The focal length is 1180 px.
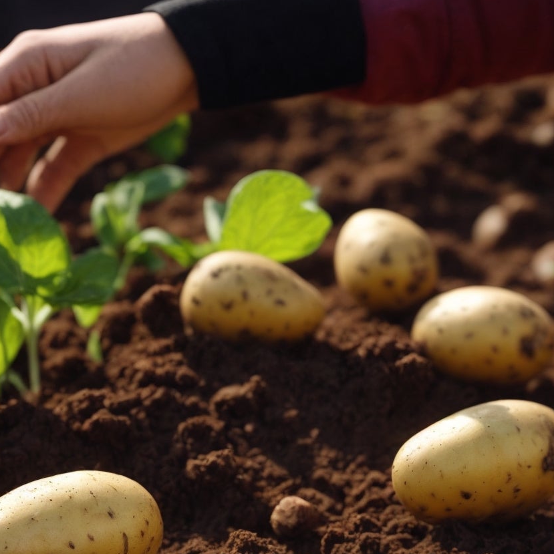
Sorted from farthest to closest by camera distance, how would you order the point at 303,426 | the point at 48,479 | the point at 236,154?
the point at 236,154 > the point at 303,426 > the point at 48,479

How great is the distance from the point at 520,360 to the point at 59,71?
3.33 ft

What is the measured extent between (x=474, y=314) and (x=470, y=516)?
46 cm

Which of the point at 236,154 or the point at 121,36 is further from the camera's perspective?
the point at 236,154

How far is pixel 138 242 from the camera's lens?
2.44 m

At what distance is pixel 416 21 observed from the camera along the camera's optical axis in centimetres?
241

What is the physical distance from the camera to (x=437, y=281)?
2744mm

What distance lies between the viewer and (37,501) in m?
1.68

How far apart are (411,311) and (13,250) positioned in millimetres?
872

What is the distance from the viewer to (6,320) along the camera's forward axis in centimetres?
208

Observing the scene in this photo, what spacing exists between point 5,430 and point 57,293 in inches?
10.5

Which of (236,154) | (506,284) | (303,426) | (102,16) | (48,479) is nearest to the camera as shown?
(48,479)

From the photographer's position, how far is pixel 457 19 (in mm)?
2442

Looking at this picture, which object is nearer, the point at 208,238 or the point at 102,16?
the point at 208,238

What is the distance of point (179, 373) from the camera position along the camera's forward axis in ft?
7.02

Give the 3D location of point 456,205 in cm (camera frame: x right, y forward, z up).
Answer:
(50, 333, 20)

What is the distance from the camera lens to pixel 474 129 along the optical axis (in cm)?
356

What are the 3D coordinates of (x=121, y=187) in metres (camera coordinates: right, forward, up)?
(-0.34, 2.55, 0.19)

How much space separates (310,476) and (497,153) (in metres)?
1.73

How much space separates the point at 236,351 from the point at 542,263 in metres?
1.08

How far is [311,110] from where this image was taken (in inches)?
147

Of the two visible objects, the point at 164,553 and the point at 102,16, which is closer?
the point at 164,553

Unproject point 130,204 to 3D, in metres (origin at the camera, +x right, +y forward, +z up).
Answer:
(-0.31, 2.52, 0.16)
